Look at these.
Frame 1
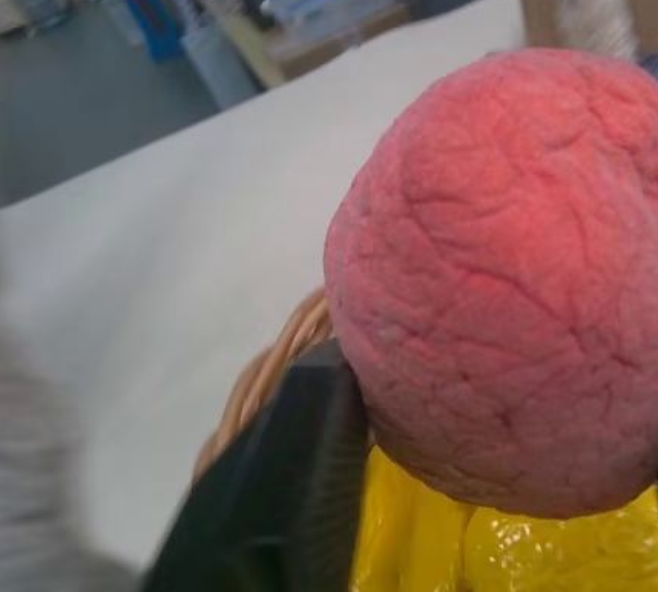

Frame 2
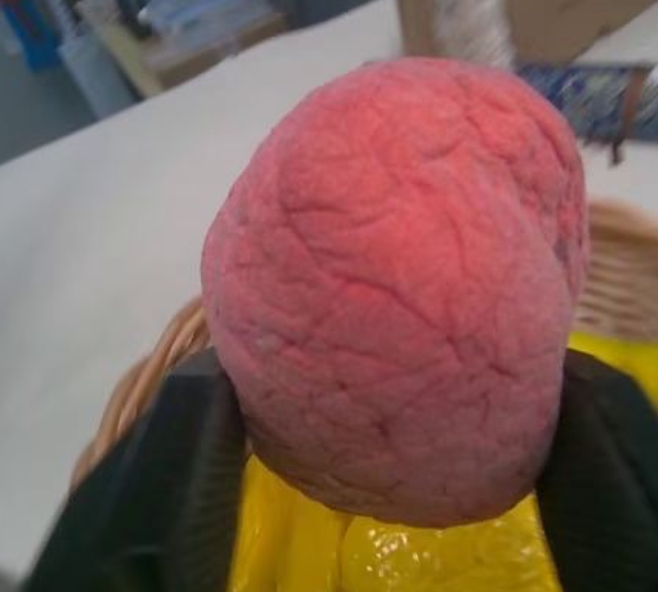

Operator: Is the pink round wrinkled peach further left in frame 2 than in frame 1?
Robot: yes
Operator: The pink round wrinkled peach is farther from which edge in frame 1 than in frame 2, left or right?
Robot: left
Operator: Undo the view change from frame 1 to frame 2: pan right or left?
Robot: left
